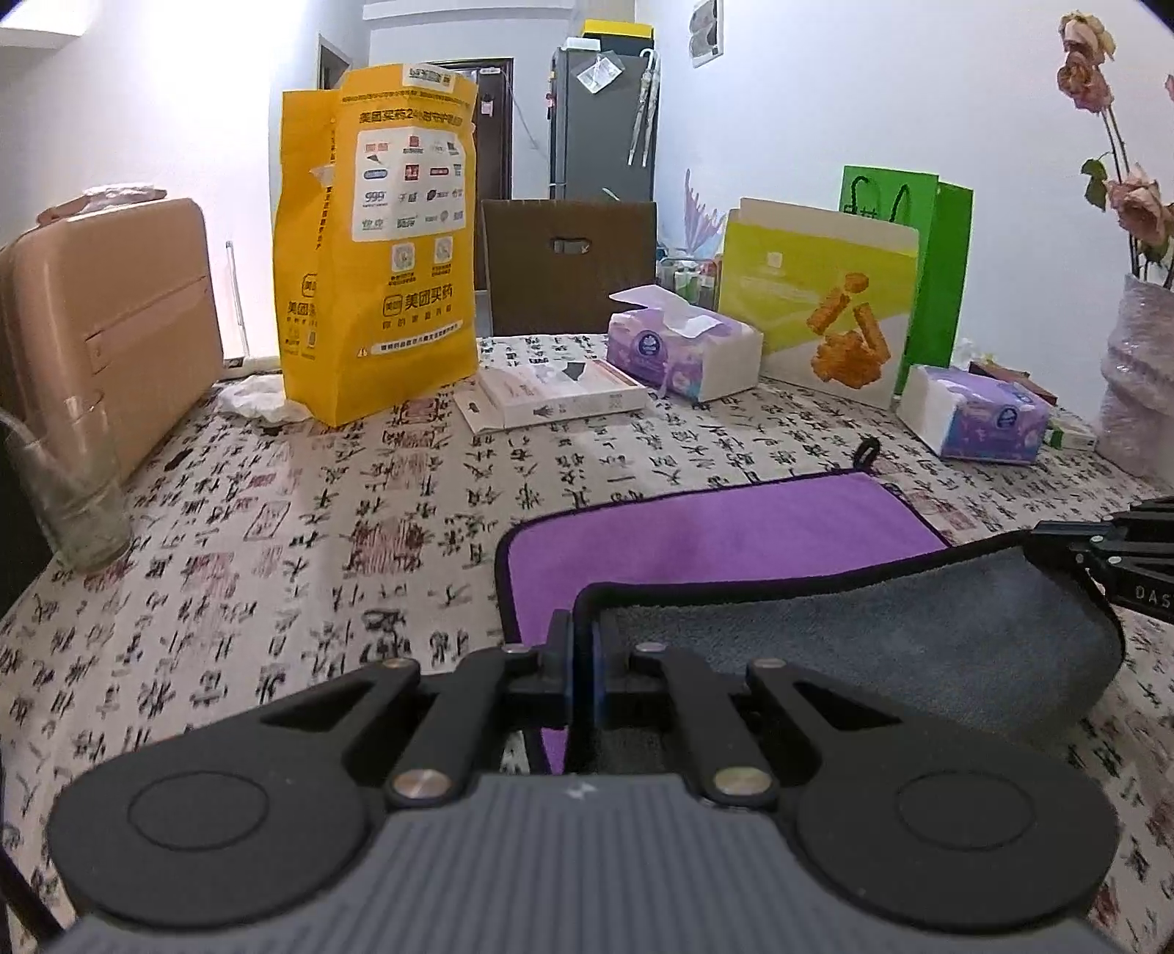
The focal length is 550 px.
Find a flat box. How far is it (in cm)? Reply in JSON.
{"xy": [549, 392], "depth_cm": 46.4}
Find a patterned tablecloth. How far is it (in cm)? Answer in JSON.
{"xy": [293, 558], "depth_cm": 29.6}
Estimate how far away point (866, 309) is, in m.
0.490
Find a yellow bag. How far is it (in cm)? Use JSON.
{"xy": [373, 241], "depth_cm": 38.3}
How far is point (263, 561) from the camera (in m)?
0.292
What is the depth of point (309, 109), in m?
0.332
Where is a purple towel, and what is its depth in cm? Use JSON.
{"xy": [720, 529], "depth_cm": 32.8}
